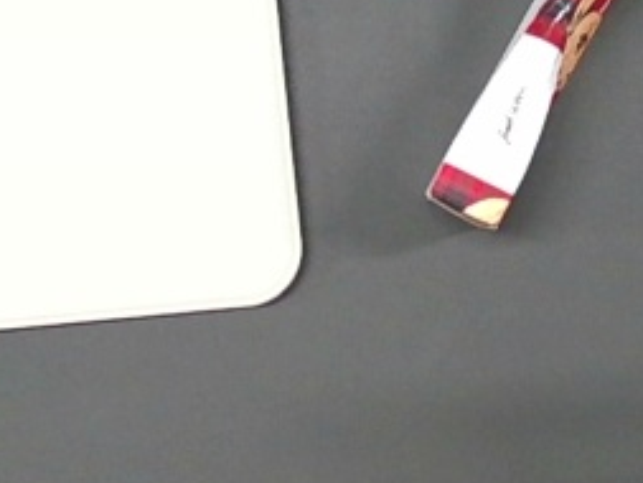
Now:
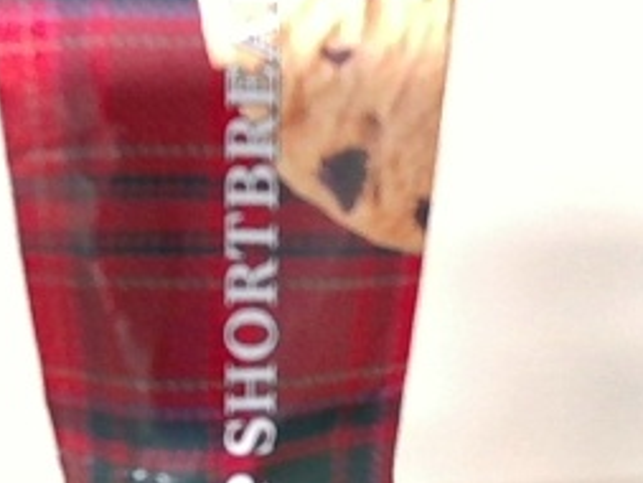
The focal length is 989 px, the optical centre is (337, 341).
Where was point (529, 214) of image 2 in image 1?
[146, 99]
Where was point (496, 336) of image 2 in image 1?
[129, 193]
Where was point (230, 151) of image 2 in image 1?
out of view
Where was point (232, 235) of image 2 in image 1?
out of view
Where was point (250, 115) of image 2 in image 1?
out of view
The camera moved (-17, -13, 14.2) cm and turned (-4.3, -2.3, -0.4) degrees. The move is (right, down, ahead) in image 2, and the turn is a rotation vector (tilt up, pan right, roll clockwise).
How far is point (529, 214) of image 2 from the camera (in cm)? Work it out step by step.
Same point in image 1: (146, 99)
Lens distortion: small
Without the rotation = (146, 99) rotated by (4.3, 2.3, 0.4) degrees = (185, 19)
Disparity in x = 185 - 529 = -344 px
Pixels from centre = 185 - 337 = -152 px
Depth = (focal length * move right - pixels from centre * move ahead) / disparity = (989 * (-17) - (-152) * 14.2) / (-344) = (-16813 - (-2158.4)) / (-344) = -14654.6 / (-344) = 42.6 cm
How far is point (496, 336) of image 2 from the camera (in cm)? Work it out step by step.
Same point in image 1: (129, 193)
Lens distortion: small
Without the rotation = (129, 193) rotated by (4.3, 2.3, 0.4) degrees = (169, 116)
Disparity in x = 169 - 496 = -327 px
Pixels from centre = 169 - 337 = -168 px
Depth = (focal length * move right - pixels from centre * move ahead) / disparity = (989 * (-17) - (-168) * 14.2) / (-327) = (-16813 - (-2385.6)) / (-327) = -14427.4 / (-327) = 44.1 cm
